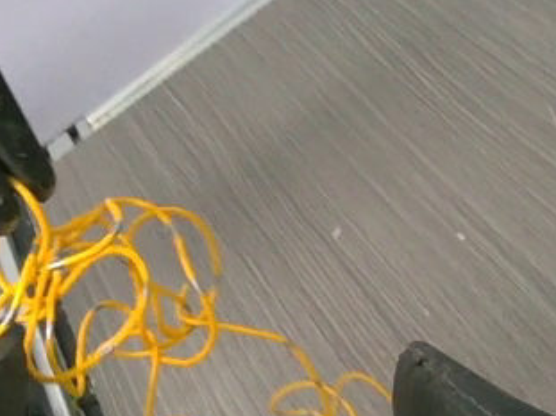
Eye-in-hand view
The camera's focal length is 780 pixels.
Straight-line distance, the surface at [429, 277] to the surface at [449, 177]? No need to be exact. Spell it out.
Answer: Six centimetres
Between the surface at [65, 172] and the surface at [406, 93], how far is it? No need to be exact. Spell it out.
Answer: Twenty-six centimetres
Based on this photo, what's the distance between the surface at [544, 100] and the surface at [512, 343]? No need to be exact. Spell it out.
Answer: Fifteen centimetres
